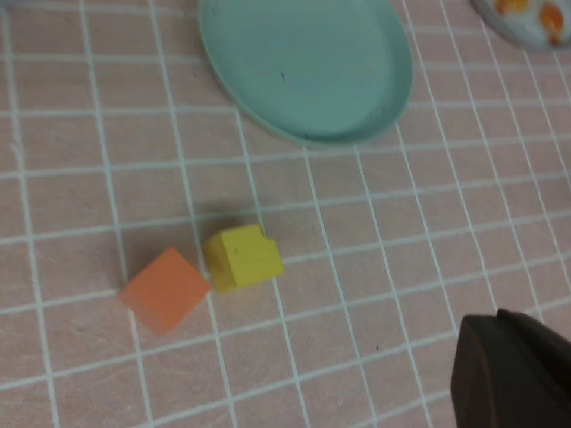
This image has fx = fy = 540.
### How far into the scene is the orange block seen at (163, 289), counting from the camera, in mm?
301 millimeters.

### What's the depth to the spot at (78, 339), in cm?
30.9 centimeters.

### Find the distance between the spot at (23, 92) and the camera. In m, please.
0.344 meters.

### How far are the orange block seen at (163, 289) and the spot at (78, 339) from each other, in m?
0.059 meters.

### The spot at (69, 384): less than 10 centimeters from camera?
No.

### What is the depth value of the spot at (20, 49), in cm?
35.2 centimeters.

